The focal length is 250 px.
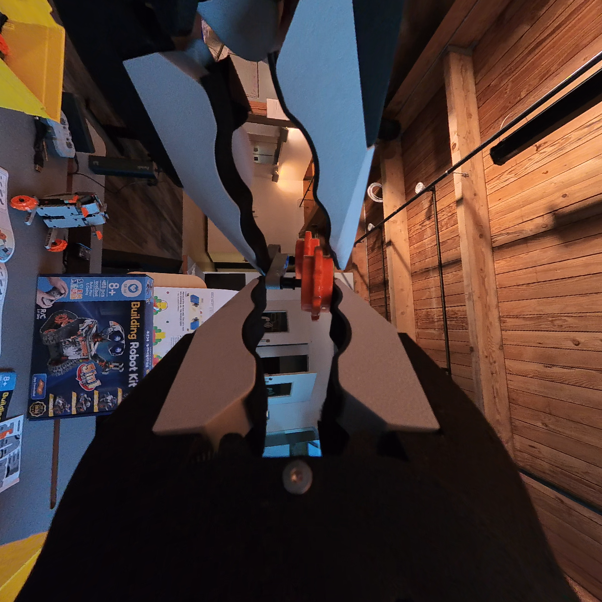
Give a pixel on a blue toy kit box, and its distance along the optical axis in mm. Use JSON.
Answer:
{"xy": [91, 345], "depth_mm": 573}

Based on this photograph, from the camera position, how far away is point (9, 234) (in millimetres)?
486

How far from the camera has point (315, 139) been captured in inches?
3.48

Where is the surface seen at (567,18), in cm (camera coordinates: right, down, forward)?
(189.1, -200.5, 179.1)

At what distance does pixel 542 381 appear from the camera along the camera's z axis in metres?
2.00

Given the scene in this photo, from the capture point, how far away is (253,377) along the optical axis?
7.5cm

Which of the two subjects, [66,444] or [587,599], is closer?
[66,444]

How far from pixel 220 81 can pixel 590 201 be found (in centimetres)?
261.6

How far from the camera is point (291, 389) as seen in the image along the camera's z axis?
15.276 ft

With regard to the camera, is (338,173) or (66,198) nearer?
(338,173)

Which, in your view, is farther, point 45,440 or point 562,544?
point 562,544

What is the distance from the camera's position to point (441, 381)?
0.244ft

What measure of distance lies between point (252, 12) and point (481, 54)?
3.75 m

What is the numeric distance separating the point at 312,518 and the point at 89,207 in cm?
77.9

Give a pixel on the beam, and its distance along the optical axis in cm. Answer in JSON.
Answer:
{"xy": [277, 267], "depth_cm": 13.9}

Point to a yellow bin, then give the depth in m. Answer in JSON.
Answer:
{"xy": [29, 65], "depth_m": 0.496}

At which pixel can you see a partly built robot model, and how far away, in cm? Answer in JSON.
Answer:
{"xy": [68, 211], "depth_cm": 58.1}

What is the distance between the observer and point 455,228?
2.81 meters

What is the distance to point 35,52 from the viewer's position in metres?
0.50

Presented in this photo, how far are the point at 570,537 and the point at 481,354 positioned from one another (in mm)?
1363

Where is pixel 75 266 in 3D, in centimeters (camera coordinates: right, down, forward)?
(-62.3, -9.4, 69.8)
